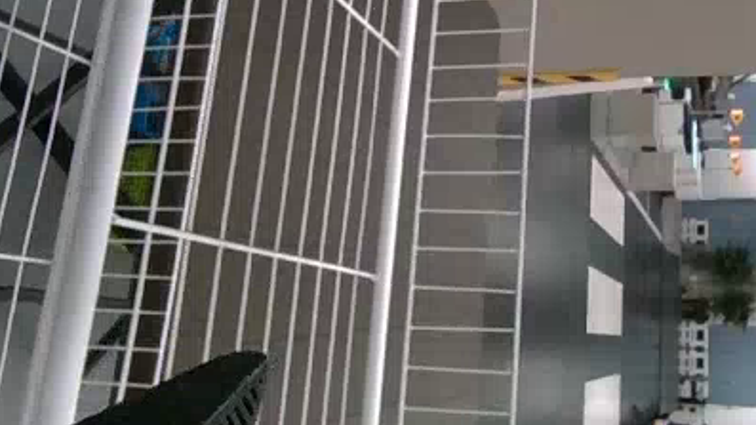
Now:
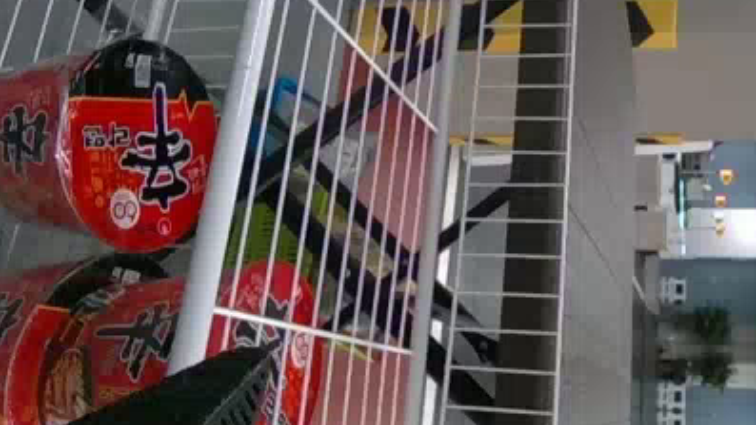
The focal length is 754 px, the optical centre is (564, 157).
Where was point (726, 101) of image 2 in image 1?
[751, 31]
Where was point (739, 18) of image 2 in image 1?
out of view
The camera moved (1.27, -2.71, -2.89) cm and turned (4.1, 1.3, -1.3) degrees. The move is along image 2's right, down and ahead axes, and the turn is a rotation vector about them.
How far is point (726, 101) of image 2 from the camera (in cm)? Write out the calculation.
In image 1: (751, 31)
Lens distortion: small
Corrected for the turn = (751, 31) rotated by (-4.1, -1.3, 1.3) degrees = (733, 90)
Shift in y = 90 - 101 = -11 px
Pixels from centre = 90 - 157 = -67 px
Depth = (focal length * move down - pixels from centre * move ahead) / shift = (754 * (-2.71) - (-67) * (-2.89)) / (-11) = (-2043.34 - 193.63) / (-11) = -2236.97 / (-11) = 203.4 cm
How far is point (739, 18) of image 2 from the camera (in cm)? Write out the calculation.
In image 1: out of view, so can't triangulate
Depth by eye ~ 166.8 cm
